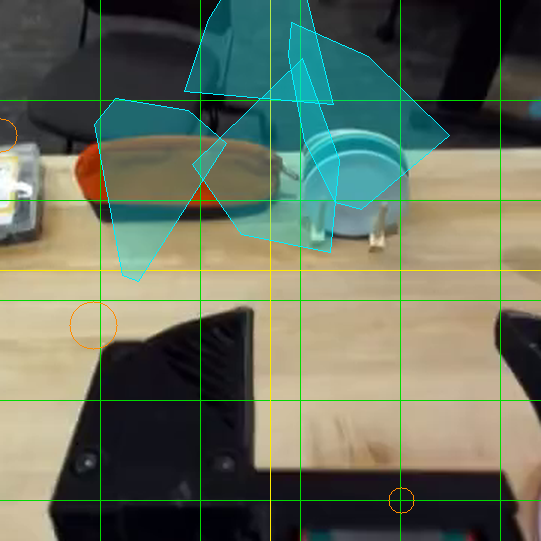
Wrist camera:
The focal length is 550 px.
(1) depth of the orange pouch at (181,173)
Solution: about 615 mm
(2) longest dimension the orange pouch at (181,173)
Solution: about 235 mm
